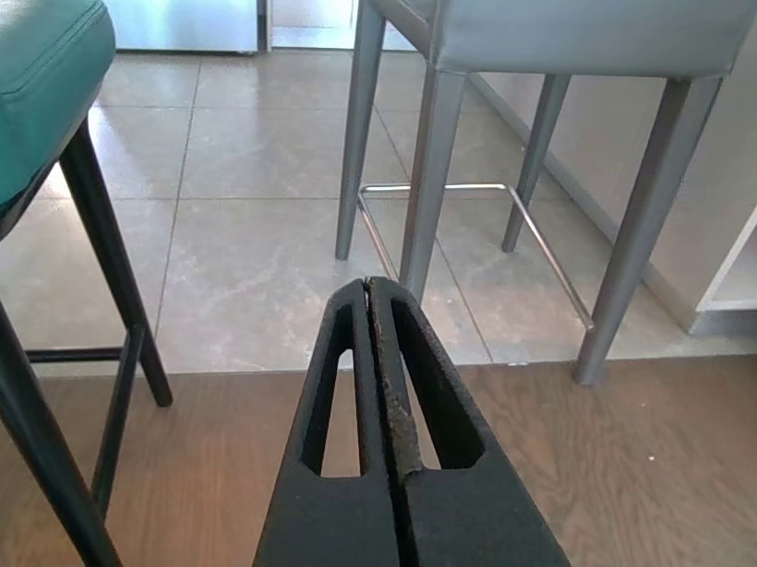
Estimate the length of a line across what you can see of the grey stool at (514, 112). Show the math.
Physical size ≈ 55.1 cm
Edge pixels: (356, 44), (678, 183)
Size in the image = √((678 − 356)² + (183 − 44)²) = 351 px
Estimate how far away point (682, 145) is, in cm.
76.7
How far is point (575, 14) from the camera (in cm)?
64.0
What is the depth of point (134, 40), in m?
2.252
